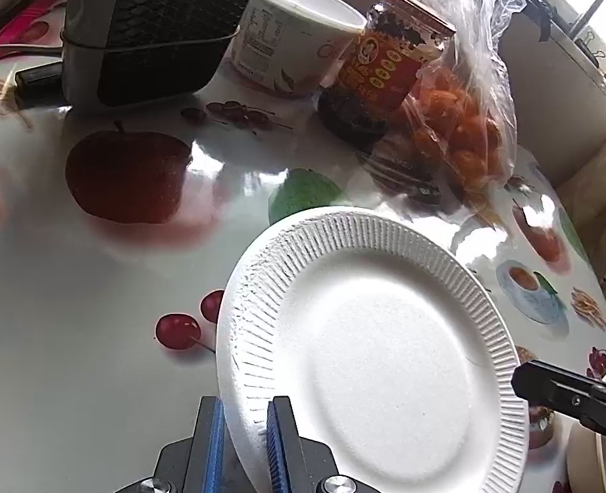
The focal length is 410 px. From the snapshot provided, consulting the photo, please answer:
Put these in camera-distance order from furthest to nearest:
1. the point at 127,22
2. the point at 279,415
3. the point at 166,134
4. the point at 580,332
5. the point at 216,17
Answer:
the point at 580,332
the point at 166,134
the point at 216,17
the point at 127,22
the point at 279,415

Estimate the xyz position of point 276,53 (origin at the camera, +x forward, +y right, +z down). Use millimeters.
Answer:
(315, -17, -164)

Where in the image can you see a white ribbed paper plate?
(376, 378)

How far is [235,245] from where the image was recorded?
0.221 m

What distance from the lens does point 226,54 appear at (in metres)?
0.357

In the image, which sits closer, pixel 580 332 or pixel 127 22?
pixel 127 22

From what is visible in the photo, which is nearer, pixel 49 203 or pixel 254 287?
pixel 254 287

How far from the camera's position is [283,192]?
26.4cm

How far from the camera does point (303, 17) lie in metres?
0.281

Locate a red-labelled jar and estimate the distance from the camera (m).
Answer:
[382,62], 0.291 m

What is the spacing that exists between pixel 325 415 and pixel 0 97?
0.933 feet

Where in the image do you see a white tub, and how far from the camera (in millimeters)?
[297,36], 299 millimeters

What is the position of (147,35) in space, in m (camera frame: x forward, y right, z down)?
(0.198, -0.083, -0.125)

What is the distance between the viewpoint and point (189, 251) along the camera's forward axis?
205 mm

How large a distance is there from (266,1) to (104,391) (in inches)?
11.56

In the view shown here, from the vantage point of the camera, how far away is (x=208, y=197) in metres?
0.234

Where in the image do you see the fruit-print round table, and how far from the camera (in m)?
(47, 293), 0.156 m

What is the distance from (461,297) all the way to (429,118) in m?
0.224

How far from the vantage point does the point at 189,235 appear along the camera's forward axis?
0.211 meters

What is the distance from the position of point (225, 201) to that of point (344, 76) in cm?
16.2

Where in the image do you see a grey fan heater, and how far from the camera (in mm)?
(158,16), 192 mm

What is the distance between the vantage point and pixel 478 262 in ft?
1.076
